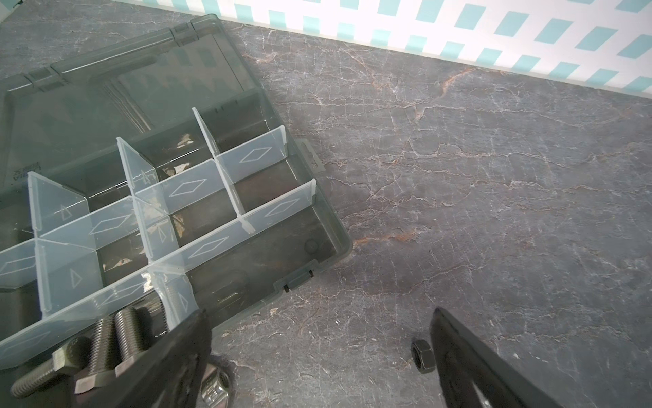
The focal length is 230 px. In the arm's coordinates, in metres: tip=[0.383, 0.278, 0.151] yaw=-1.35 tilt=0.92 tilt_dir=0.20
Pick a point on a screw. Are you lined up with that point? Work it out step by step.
Screw: at (66, 363)
Spot straight below the gripper: (315, 318)
Gap right in the picture: about -0.195 m
Gap up in the picture: about -0.027 m
Picture right, in the arm's axes = (cos(yaw), sin(yaw)) = (cos(-1.35), sin(-1.35)) = (0.219, -0.976)
Picture up, in the arm's axes = (-sin(yaw), cos(yaw)) = (0.976, 0.219)
Move = gap right * picture right + gap up * picture up = -0.195 * (0.219, -0.976) + (-0.027) * (0.976, 0.219) = (-0.069, 0.184) m
Goal = tip + move = (0.383, 0.278) + (-0.069, 0.184) = (0.314, 0.462) m
Length of the move = sqrt((-0.069)^2 + 0.184^2) = 0.197 m
Lined up (within 0.02 m)? 0.197 >= 0.02, so no
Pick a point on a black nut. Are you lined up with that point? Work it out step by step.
Black nut: at (422, 350)
Spot straight below the gripper: (315, 318)
Gap right in the picture: about 0.090 m
Gap up in the picture: about -0.023 m
Picture right, in the arm's axes = (cos(yaw), sin(yaw)) = (cos(-1.35), sin(-1.35)) = (0.219, -0.976)
Picture up, in the arm's axes = (-sin(yaw), cos(yaw)) = (0.976, 0.219)
Move = gap right * picture right + gap up * picture up = 0.090 * (0.219, -0.976) + (-0.023) * (0.976, 0.219) = (-0.003, -0.093) m
Goal = tip + move = (0.383, 0.278) + (-0.003, -0.093) = (0.380, 0.185) m
Length of the move = sqrt((-0.003)^2 + (-0.093)^2) = 0.093 m
Lined up (within 0.02 m)? 0.093 >= 0.02, so no
